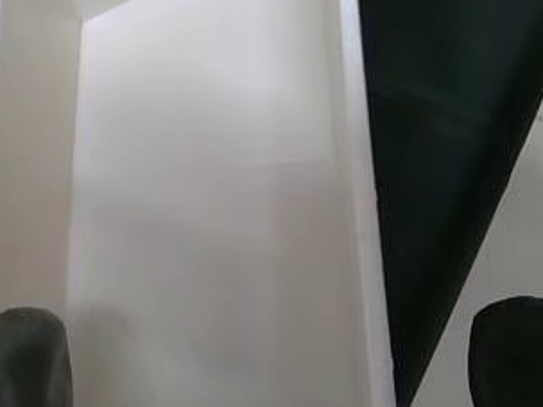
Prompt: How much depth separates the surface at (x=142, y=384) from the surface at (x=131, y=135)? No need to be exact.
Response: Roughly 3 centimetres.

